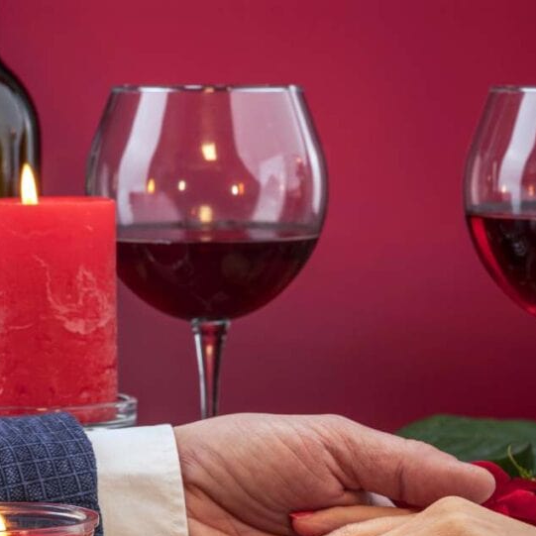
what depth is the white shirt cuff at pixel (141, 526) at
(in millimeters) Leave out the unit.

908

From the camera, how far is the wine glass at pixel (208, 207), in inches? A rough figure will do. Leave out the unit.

41

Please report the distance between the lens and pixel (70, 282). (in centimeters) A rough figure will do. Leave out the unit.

93

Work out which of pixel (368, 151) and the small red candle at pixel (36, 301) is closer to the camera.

small red candle at pixel (36, 301)

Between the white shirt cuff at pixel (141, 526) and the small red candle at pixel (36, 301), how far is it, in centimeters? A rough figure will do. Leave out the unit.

9

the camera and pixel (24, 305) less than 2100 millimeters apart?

Yep.

